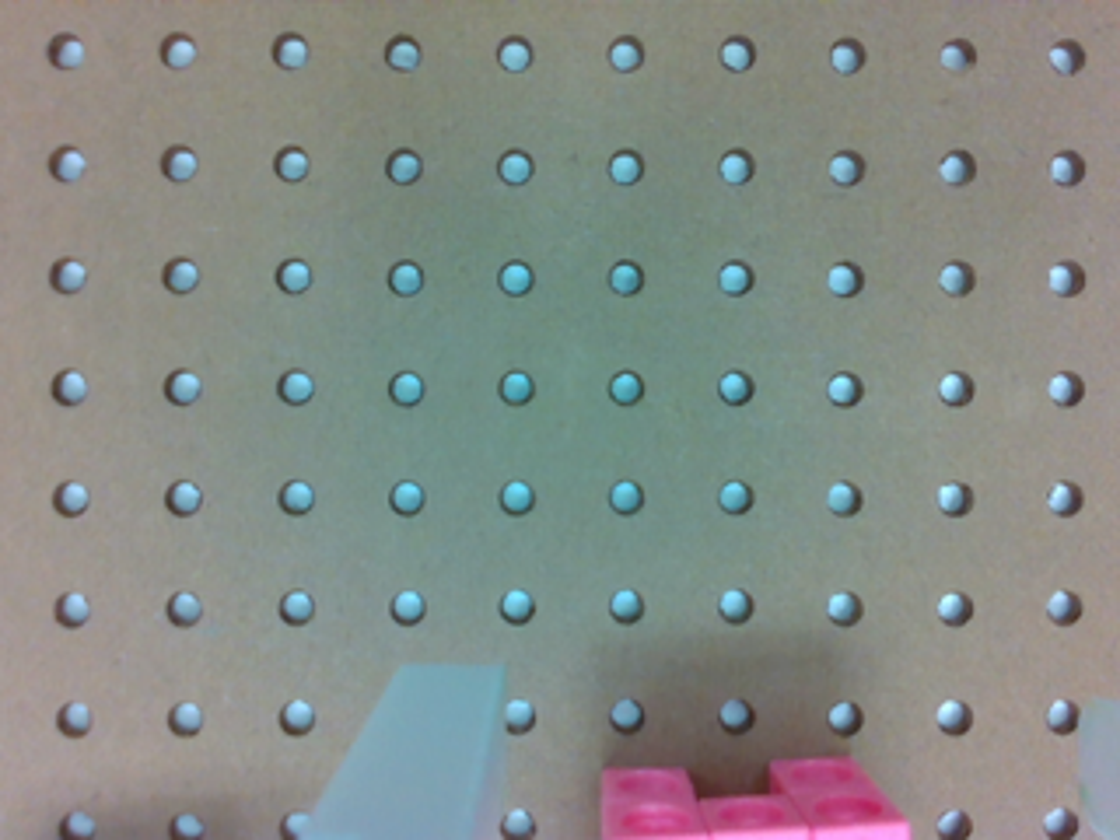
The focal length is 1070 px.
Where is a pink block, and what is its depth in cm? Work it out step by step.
Location: (649, 799)
Opposite edges: (603, 803), (694, 803)
Size in the image = 694 - 603 = 91 px
Real size ≈ 1.9 cm
Depth = focal length · real size / size in the image = 1070 · 1.9 / 91 = 22.3 cm
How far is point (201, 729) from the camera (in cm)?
24.8
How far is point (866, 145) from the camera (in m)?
0.25
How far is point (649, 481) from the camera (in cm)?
24.8
